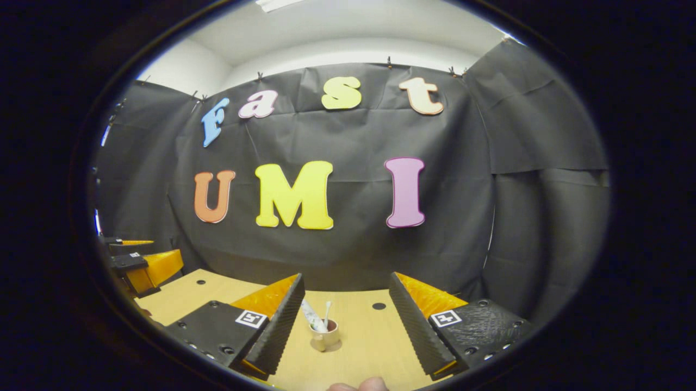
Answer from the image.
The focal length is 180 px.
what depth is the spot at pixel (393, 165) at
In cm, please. The camera is 66.5 cm from the spot at pixel (393, 165).
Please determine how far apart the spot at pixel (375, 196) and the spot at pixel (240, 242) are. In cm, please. They're about 64.0 cm apart.
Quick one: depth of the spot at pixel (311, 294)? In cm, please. The camera is 64.7 cm from the spot at pixel (311, 294).
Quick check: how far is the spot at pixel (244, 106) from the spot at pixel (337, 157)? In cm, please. Just about 65.7 cm.
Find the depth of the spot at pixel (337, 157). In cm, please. It's roughly 69.9 cm from the lens.
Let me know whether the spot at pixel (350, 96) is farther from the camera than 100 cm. No
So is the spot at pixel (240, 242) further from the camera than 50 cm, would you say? Yes
